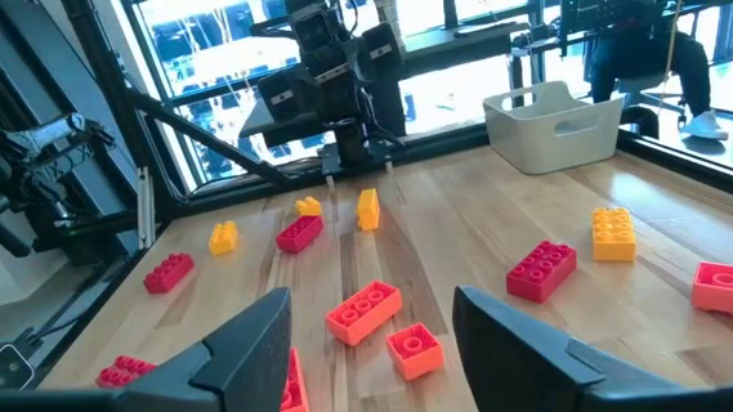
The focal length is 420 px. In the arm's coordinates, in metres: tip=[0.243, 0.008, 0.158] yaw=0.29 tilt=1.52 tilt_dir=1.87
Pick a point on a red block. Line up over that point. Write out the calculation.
Red block: pixel (545, 268)
Where the gripper would land: below the picture
Gap right in the picture ≈ 0.138 m
Gap up in the picture ≈ 0.223 m
Picture right, in the arm's axes = (cos(yaw), sin(yaw)) = (cos(0.29), sin(0.29)) = (0.958, 0.286)
Picture up, in the arm's axes = (-sin(yaw), cos(yaw)) = (-0.286, 0.958)
Move = gap right × picture right + gap up × picture up = 0.138 × (0.958, 0.286) + 0.223 × (-0.286, 0.958) = (0.068, 0.253) m
Goal = tip + move = (0.243, 0.008) + (0.068, 0.253) = (0.311, 0.261) m
Length of the move = √(0.068² + 0.253²) = 0.262 m
Lined up before moving (within 0.02 m)? 0.262 ≥ 0.02, so no
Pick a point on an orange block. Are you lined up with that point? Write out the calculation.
Orange block: pixel (365, 310)
Where the gripper would land: below the picture
Gap right in the picture ≈ -0.021 m
Gap up in the picture ≈ 0.211 m
Picture right, in the arm's axes = (cos(yaw), sin(yaw)) = (cos(0.29), sin(0.29)) = (0.958, 0.286)
Picture up, in the arm's axes = (-sin(yaw), cos(yaw)) = (-0.286, 0.958)
Move = gap right × picture right + gap up × picture up = -0.021 × (0.958, 0.286) + 0.211 × (-0.286, 0.958) = (-0.080, 0.196) m
Goal = tip + move = (0.243, 0.008) + (-0.080, 0.196) = (0.163, 0.204) m
Length of the move = √((-0.080)² + 0.196²) = 0.212 m
Lined up (within 0.02 m)? 0.212 ≥ 0.02, so no
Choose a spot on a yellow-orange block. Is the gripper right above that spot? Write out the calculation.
Yellow-orange block: pixel (615, 238)
Where the gripper would land: below the picture
Gap right in the picture ≈ 0.210 m
Gap up in the picture ≈ 0.245 m
Picture right, in the arm's axes = (cos(yaw), sin(yaw)) = (cos(0.29), sin(0.29)) = (0.958, 0.286)
Picture up, in the arm's axes = (-sin(yaw), cos(yaw)) = (-0.286, 0.958)
Move = gap right × picture right + gap up × picture up = 0.210 × (0.958, 0.286) + 0.245 × (-0.286, 0.958) = (0.131, 0.295) m
Goal = tip + move = (0.243, 0.008) + (0.131, 0.295) = (0.374, 0.303) m
Length of the move = √(0.131² + 0.295²) = 0.323 m
Lined up (within 0.02 m)? 0.323 ≥ 0.02, so no
